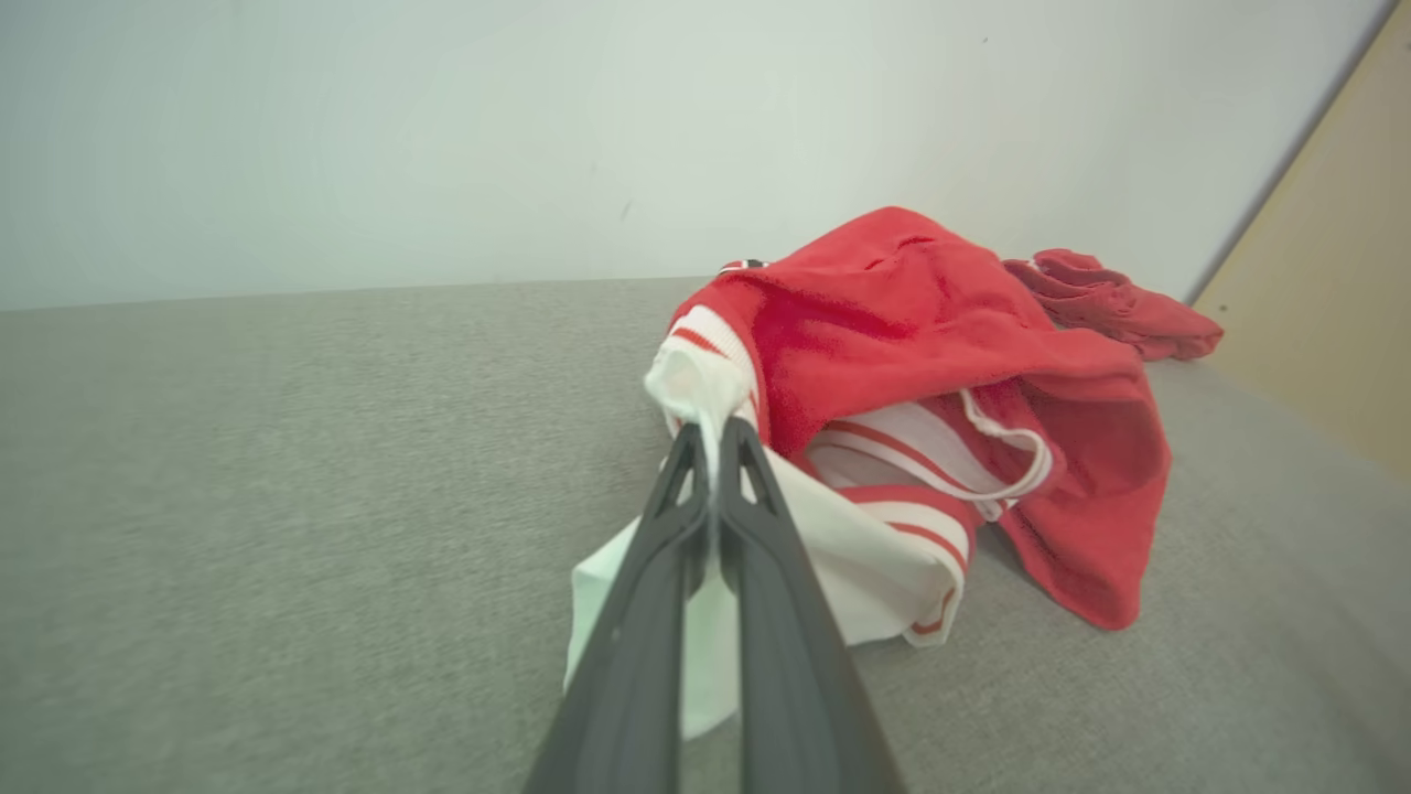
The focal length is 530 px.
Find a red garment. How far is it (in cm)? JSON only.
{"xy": [1089, 296], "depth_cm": 40.5}
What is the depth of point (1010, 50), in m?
0.585
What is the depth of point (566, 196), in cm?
47.8
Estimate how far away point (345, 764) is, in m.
0.122
